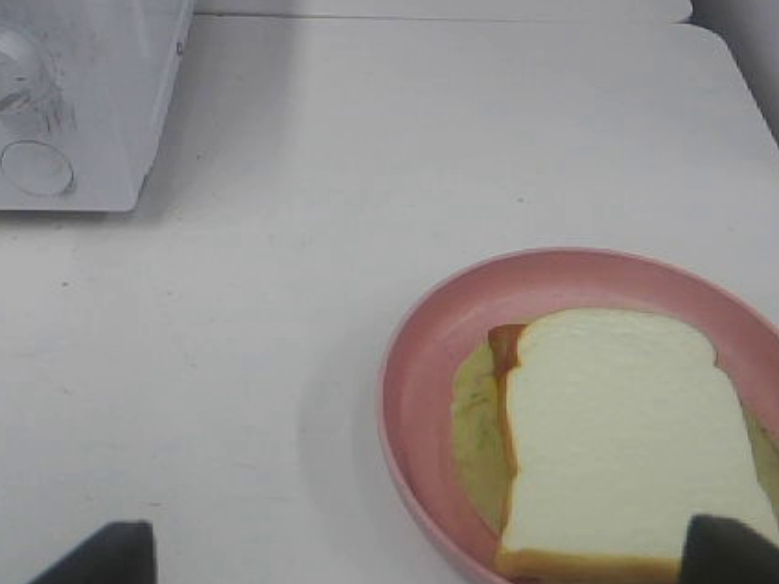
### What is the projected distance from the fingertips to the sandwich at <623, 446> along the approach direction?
232 mm

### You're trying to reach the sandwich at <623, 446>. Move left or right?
right

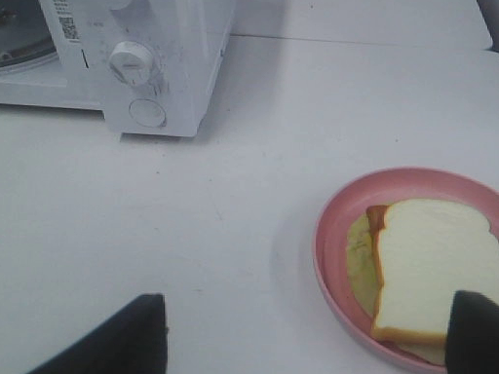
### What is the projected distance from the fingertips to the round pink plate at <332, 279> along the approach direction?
249 mm

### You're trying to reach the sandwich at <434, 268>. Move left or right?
right

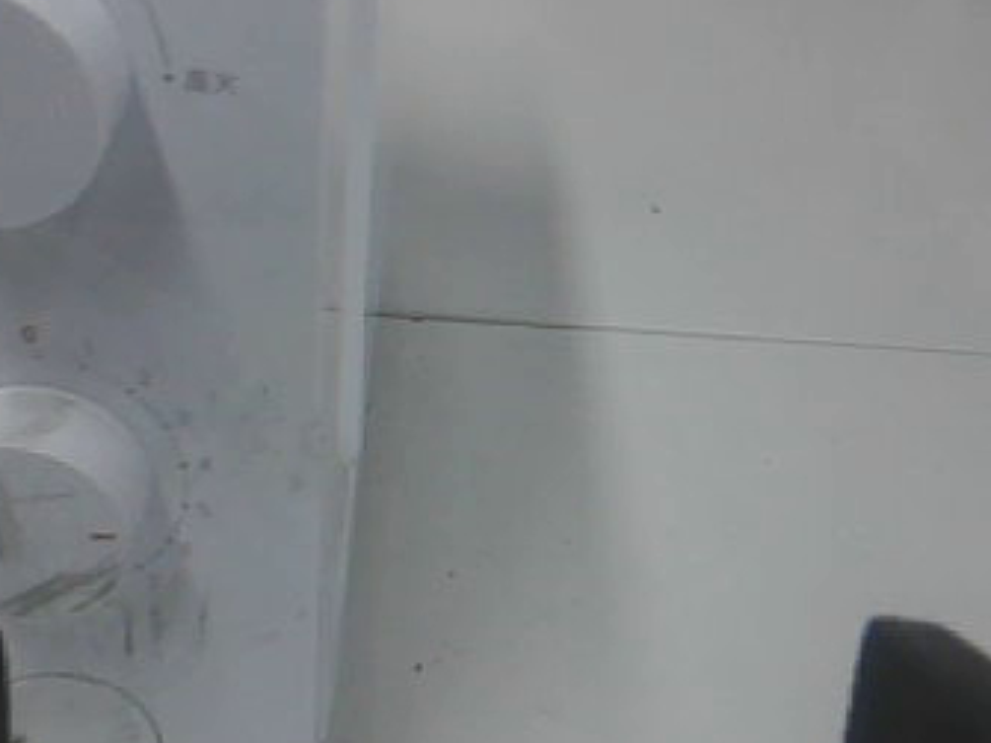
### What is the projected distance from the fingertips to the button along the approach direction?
139 mm

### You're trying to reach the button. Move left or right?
left

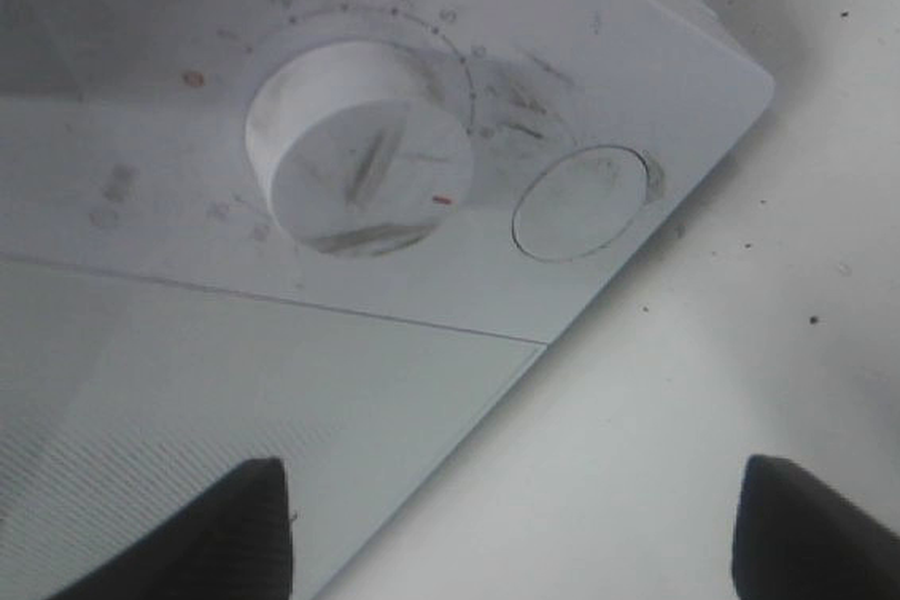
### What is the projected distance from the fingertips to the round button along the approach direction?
72 mm

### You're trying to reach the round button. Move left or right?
right

